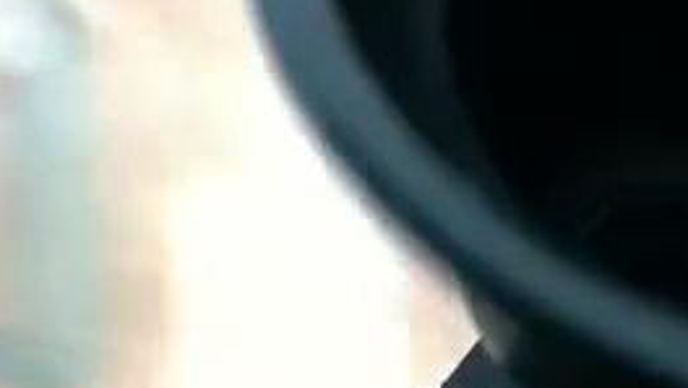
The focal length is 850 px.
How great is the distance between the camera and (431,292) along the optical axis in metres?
0.342

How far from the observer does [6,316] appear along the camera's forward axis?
0.383 m

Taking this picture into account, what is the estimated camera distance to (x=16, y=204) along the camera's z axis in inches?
16.02

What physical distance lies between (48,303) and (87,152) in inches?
2.81

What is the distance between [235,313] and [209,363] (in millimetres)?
22

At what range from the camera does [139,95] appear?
41.8 cm

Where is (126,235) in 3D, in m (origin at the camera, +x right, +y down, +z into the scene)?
(-0.091, 0.018, 0.386)

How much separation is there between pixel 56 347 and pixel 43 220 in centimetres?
6.1

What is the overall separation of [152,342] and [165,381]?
18 millimetres

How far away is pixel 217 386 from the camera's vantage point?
347 mm

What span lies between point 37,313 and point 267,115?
12.6cm

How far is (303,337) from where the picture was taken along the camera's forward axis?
1.139 ft

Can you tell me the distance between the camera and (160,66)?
423 millimetres

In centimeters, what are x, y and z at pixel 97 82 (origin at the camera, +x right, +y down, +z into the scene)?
(-11.4, -5.4, 42.7)

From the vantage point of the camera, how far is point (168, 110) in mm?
411

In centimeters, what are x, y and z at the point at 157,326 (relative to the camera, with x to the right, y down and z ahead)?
(-7.3, 5.4, 36.4)

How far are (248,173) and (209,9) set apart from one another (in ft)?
0.317

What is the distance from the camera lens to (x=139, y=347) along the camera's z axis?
1.189 feet
